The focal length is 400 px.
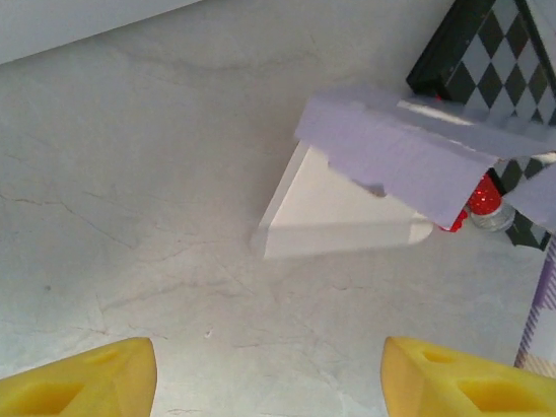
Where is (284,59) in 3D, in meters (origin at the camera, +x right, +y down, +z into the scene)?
(0.006, -0.133, 0.356)

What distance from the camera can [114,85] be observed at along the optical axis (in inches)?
11.00

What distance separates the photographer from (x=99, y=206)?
0.934ft

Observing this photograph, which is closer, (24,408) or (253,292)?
(24,408)

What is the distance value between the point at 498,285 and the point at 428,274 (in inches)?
7.23

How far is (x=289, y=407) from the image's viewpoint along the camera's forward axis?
0.41 m

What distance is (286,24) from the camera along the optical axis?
35.3 cm

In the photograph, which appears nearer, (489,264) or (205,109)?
(205,109)

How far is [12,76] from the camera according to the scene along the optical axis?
24.6cm

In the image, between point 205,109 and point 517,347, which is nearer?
point 205,109

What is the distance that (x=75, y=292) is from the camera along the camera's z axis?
282mm

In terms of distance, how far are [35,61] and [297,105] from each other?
0.697 feet

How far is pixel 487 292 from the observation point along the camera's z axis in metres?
0.60

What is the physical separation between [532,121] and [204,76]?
0.45 meters

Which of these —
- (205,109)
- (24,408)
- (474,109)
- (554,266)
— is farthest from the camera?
(554,266)

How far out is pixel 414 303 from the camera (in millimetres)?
506

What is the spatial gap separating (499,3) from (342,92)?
23.1 centimetres

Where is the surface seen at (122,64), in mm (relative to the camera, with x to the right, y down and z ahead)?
(-112, -103, 281)

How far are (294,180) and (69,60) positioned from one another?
200 millimetres

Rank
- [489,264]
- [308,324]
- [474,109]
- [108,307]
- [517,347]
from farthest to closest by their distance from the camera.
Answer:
[517,347] > [489,264] > [474,109] > [308,324] > [108,307]

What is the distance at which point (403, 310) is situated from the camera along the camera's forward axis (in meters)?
0.50

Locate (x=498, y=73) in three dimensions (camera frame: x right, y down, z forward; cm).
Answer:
(26.0, -15.9, 47.4)

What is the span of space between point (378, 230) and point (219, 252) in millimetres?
195
